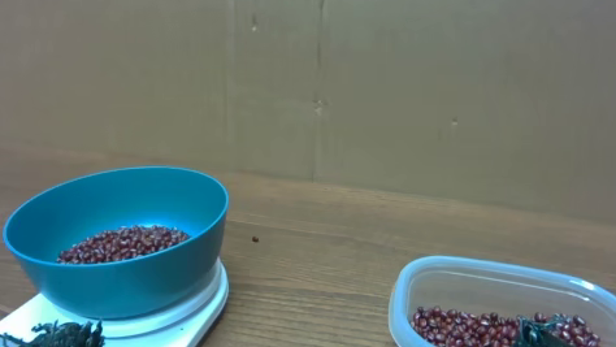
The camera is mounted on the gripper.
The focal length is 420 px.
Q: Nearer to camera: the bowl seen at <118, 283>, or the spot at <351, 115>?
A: The bowl seen at <118, 283>.
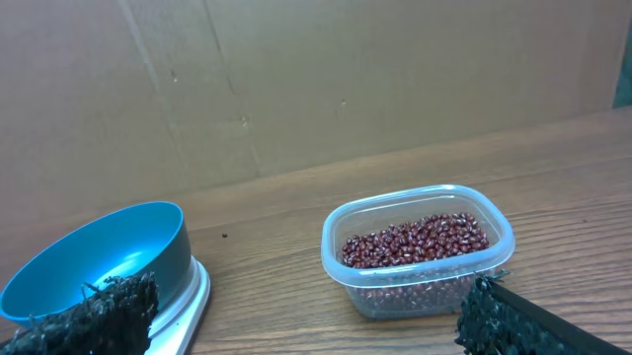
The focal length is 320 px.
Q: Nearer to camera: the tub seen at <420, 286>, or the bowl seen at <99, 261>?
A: The tub.
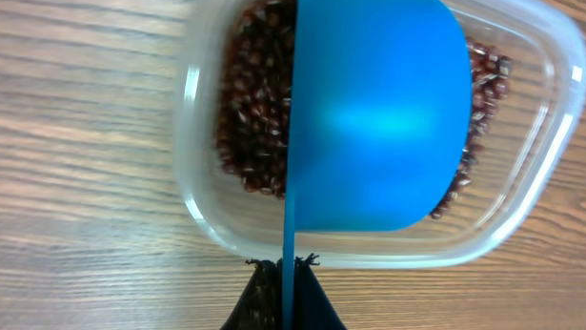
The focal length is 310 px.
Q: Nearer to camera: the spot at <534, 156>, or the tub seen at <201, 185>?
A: The tub seen at <201, 185>.
